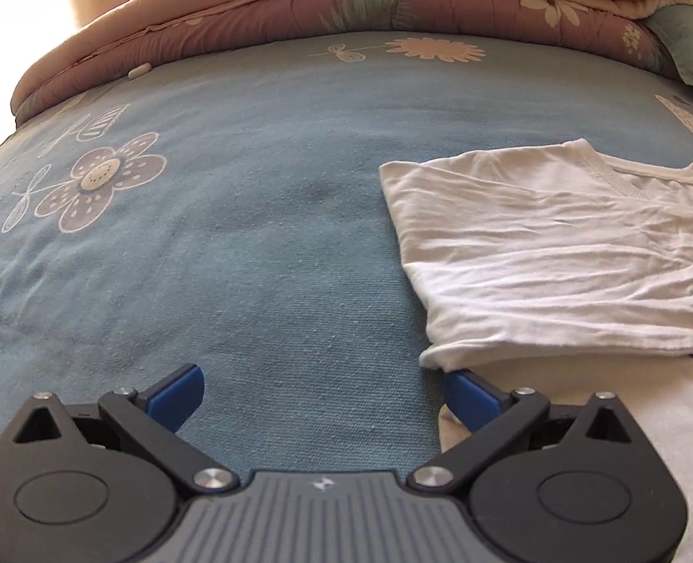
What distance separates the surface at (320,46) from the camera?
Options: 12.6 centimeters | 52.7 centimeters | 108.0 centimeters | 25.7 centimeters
52.7 centimeters

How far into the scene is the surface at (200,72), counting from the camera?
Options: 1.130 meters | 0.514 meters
0.514 meters

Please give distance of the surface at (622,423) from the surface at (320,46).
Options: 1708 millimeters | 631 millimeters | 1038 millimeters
631 millimeters

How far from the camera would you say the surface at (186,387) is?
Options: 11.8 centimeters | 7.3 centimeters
11.8 centimeters

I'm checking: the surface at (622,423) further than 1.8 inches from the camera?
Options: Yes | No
Yes

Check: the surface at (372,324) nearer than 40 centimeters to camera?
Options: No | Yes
Yes

